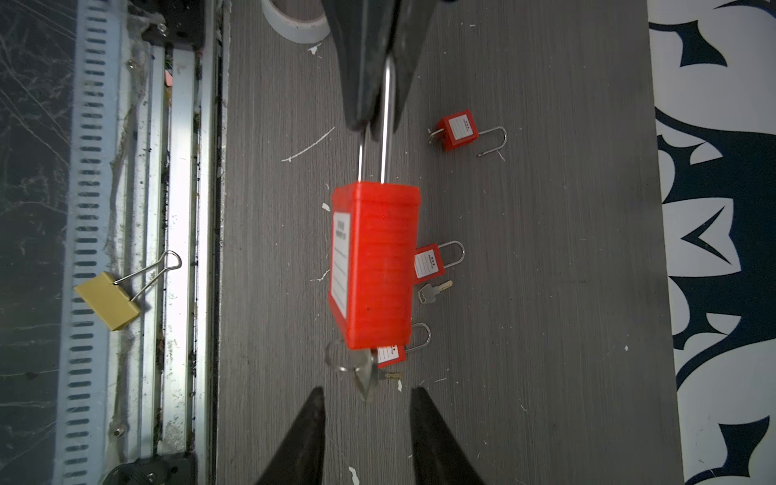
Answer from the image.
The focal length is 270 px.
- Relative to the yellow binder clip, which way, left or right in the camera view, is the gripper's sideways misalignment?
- Right
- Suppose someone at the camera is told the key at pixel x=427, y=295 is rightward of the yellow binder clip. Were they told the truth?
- Yes
